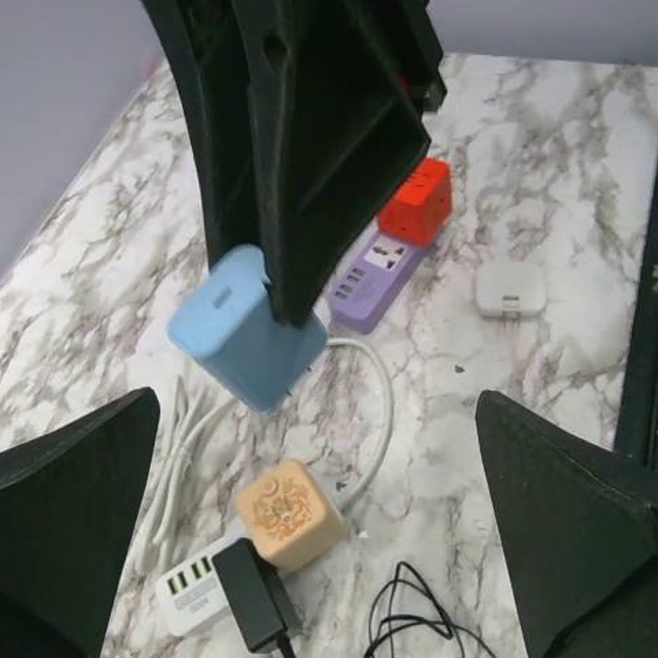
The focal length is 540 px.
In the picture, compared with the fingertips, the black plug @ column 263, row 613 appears lower.
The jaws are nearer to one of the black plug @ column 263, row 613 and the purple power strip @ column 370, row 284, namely the black plug.
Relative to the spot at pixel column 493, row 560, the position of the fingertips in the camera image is higher.
